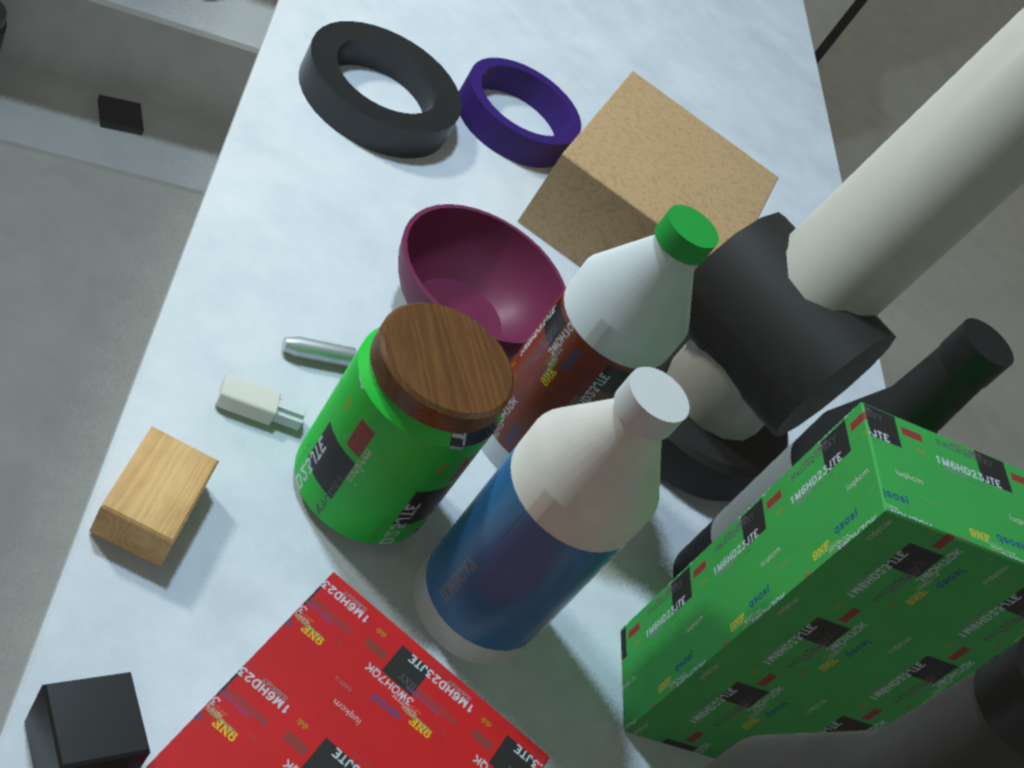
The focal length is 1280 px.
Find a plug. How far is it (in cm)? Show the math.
Pixel: (258, 403)
Edge pixels: (219, 388), (302, 419)
Apparent size = √((302 − 219)² + (419 − 388)²) = 89 px
Physical size ≈ 4.6 cm
Depth = focal length × physical size / apparent size = 1280 × 4.6 / 89 = 66.2 cm
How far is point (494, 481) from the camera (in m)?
0.60
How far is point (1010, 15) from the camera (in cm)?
433.5
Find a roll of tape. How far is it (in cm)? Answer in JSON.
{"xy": [527, 92], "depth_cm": 99.8}
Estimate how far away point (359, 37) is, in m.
0.91
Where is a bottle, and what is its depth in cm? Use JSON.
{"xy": [607, 325], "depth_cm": 65.4}
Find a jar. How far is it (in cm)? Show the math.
Pixel: (403, 423)
Edge pixels: (338, 531), (471, 318)
Apparent size = √((471 − 338)² + (531 − 318)²) = 251 px
Physical size ≈ 12.6 cm
Depth = focal length × physical size / apparent size = 1280 × 12.6 / 251 = 64.3 cm
